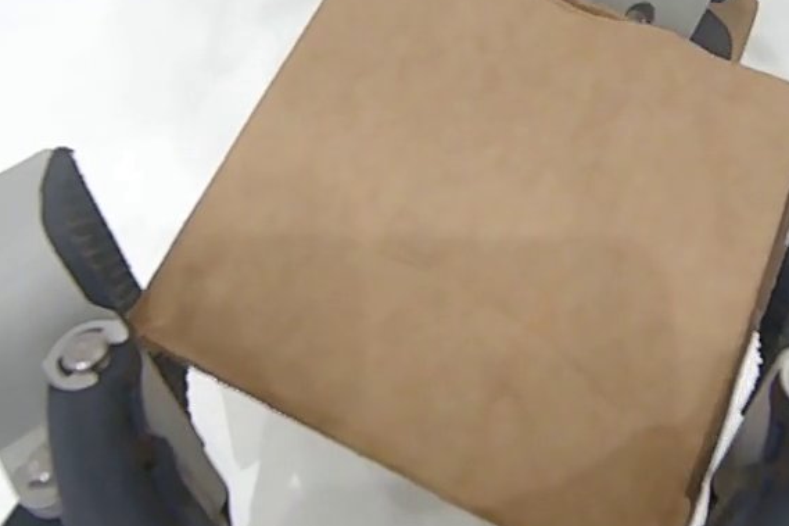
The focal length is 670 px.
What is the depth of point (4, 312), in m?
0.078
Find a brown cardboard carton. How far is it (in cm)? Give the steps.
Pixel: (490, 232)
Opposite edges: (239, 138), (744, 347)
Span in pixels = sqrt((744 - 239)^2 + (347 - 138)^2) = 547 px
Real span ≈ 8.1 cm
Distance from the camera = focal length * real span / span in pixels = 670 * 8.1 / 547 = 9.9 cm
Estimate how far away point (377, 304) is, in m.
0.093
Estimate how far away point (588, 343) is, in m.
0.092
